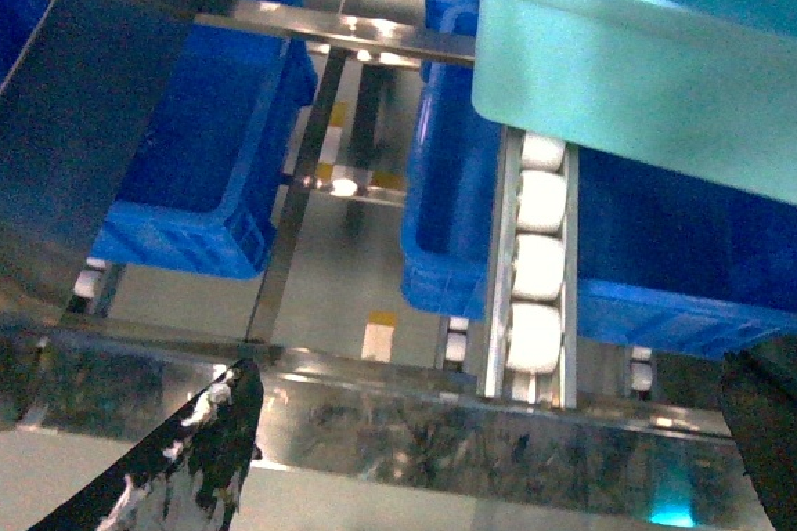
Width-wise, the rollers at (540, 266) comes in at 23 millimetres.
The camera sees the bin at (671, 60) at a depth of 216 millimetres.
The distance from the bin at (671, 60) to the rollers at (540, 266) is 104 millimetres.
The scene depth at the rollers at (540, 266) is 265 millimetres.
